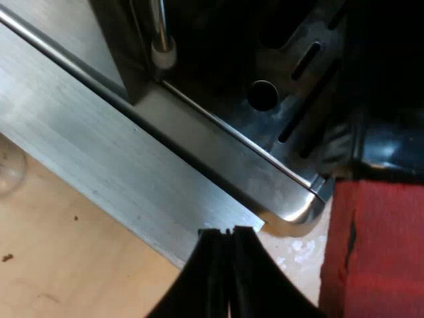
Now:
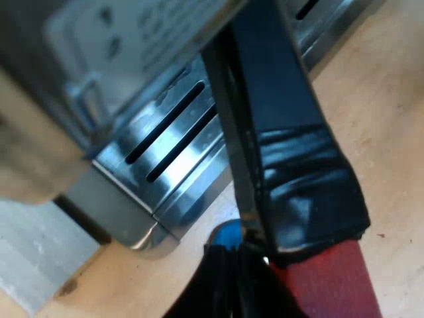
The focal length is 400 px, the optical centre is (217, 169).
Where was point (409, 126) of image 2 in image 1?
out of view
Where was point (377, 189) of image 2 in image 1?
out of view
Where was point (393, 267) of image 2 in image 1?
out of view
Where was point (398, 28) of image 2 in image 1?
out of view
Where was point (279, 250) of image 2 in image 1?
moved
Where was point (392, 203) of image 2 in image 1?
out of view
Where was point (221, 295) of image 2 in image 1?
on the gripper
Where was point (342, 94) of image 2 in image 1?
out of view
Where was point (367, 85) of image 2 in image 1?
out of view
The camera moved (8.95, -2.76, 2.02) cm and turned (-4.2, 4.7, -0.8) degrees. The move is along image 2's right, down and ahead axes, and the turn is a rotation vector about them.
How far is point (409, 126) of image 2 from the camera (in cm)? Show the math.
Match in image 1: out of view, so can't triangulate
Depth ≈ 31.4 cm
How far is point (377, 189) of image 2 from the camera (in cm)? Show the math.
Match in image 1: out of view, so can't triangulate
Depth ≈ 30.3 cm
